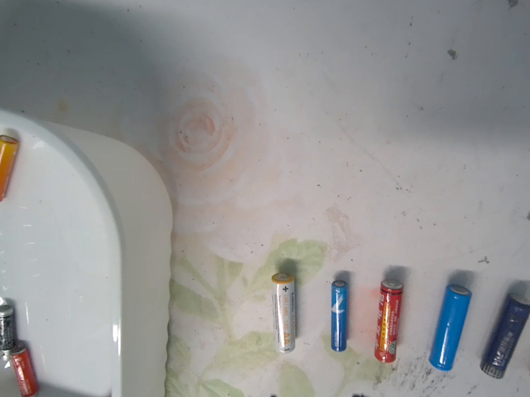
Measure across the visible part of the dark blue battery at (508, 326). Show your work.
Real size: about 5.1 cm
Opposite edges: (488, 375), (522, 296)
Apparent size = sqrt((522 - 488)^2 + (375 - 296)^2) = 86 px
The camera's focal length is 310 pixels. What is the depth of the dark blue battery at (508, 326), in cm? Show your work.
Depth = focal length * real size / apparent size = 310 * 5.1 / 86 = 18.4 cm
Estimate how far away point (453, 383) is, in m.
0.20
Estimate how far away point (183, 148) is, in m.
0.19
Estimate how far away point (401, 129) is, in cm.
17.0
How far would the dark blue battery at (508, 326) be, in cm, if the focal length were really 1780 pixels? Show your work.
Depth = focal length * real size / apparent size = 1780 * 5.1 / 86 = 105.6 cm
